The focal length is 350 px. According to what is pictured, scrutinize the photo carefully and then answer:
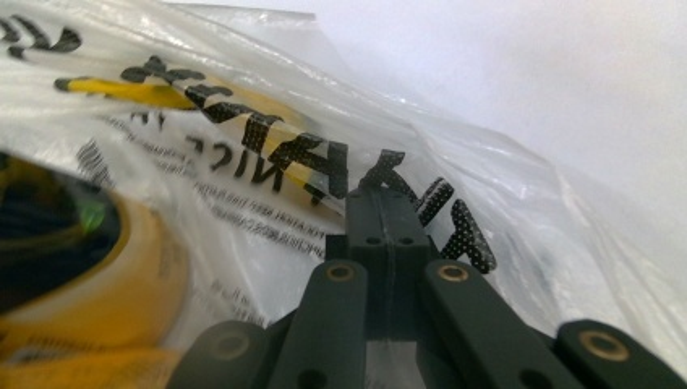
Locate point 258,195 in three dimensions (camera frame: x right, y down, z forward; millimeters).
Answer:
(-29, 0, 121)

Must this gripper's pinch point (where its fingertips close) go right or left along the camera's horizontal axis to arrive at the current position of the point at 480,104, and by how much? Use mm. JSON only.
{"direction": "right", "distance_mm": 40}

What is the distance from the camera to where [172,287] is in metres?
0.112

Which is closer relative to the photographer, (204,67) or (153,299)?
(153,299)

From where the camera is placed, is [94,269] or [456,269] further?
[94,269]

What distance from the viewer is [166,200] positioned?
4.89 inches

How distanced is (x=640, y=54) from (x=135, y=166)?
0.602ft

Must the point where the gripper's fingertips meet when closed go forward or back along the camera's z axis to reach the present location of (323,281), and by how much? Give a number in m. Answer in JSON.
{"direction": "back", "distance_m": 0.043}

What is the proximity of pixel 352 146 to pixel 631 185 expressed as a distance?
0.085 m

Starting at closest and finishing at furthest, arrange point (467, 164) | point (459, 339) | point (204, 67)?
point (459, 339) < point (467, 164) < point (204, 67)

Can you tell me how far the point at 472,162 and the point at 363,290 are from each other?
60mm

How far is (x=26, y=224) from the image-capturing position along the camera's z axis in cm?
12.3

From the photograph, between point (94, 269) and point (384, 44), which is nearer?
point (94, 269)

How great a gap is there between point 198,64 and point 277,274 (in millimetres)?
102

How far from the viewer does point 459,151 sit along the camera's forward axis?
0.355 ft

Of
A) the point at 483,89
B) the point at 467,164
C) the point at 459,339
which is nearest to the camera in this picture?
the point at 459,339

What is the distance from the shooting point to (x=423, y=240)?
0.081 m

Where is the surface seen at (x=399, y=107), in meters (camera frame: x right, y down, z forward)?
(0.019, -0.030, 0.121)

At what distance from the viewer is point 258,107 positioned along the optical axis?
131mm

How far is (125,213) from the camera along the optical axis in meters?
0.119

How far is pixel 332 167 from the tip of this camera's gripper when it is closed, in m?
0.020

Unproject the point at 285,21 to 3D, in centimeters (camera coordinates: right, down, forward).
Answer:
(-2.7, -8.1, 16.6)

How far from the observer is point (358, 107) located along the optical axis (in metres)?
0.126

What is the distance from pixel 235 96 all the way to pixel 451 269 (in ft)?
0.346

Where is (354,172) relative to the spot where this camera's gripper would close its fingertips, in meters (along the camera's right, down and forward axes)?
(-0.005, -0.014, 0.004)

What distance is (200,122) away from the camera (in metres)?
0.134

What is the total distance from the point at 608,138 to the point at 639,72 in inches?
1.14
